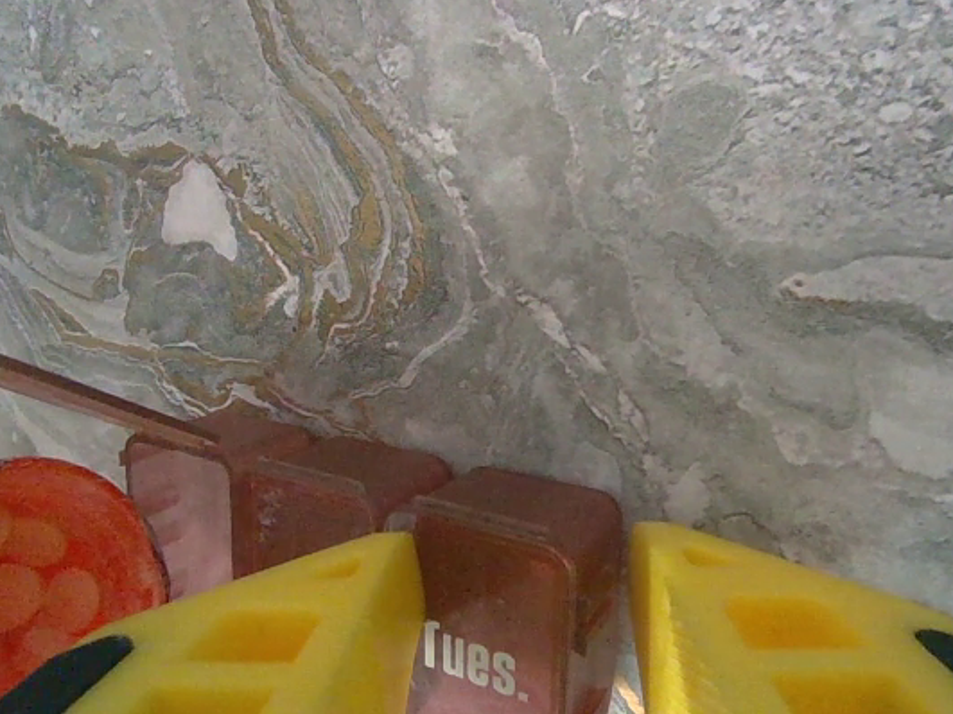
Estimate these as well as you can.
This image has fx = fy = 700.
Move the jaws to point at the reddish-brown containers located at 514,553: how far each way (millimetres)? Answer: left by 1; up by 5
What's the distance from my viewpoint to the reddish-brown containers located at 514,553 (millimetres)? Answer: 87
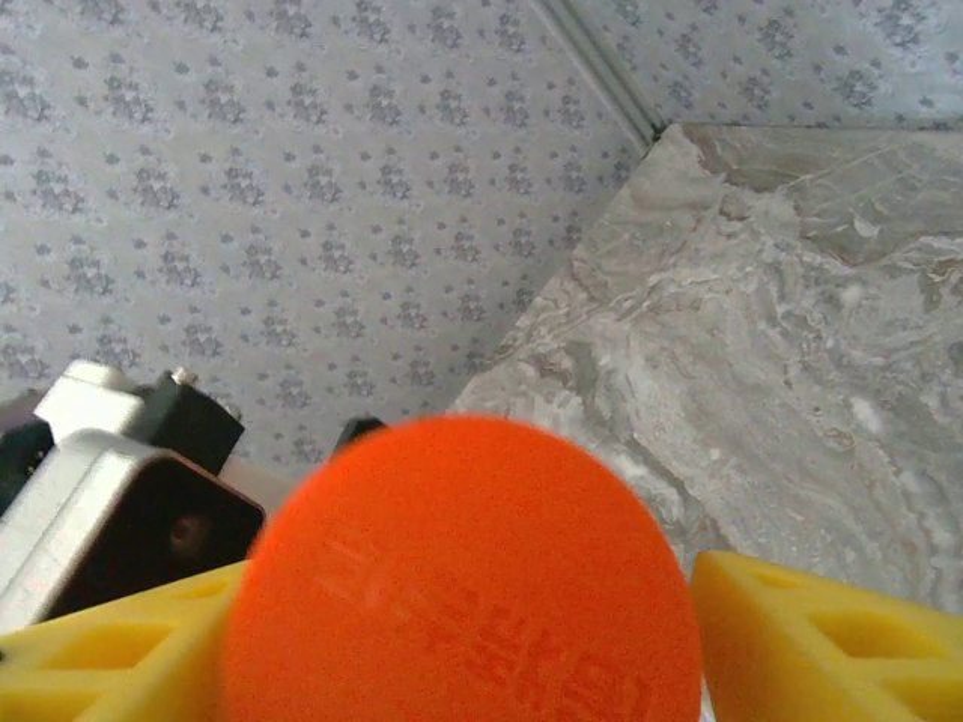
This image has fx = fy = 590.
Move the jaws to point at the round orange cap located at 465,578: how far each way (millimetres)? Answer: left by 3; up by 25
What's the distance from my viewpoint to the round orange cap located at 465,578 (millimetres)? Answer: 62
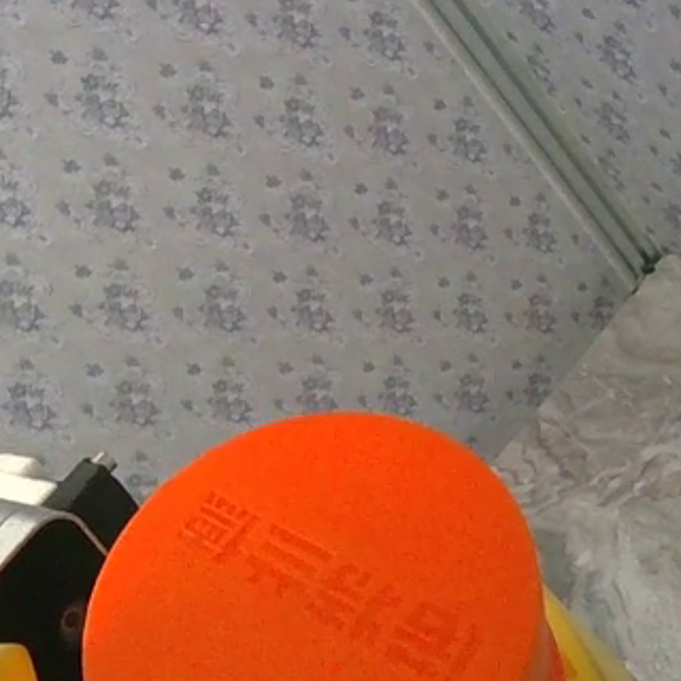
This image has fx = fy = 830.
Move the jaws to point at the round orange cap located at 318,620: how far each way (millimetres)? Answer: left by 7; up by 13
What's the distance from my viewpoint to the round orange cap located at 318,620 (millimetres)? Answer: 83
